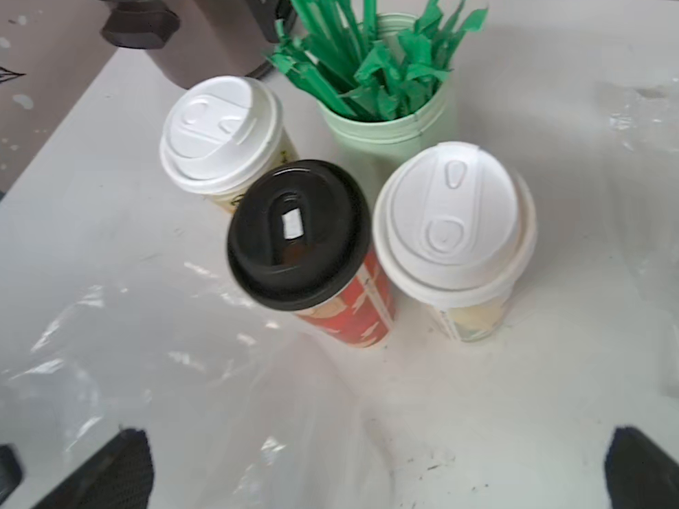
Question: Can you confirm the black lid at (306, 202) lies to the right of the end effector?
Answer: no

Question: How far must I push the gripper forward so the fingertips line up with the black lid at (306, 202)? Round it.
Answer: ~17 cm

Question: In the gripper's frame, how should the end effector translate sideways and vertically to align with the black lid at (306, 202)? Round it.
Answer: 4 cm to the left; 4 cm down

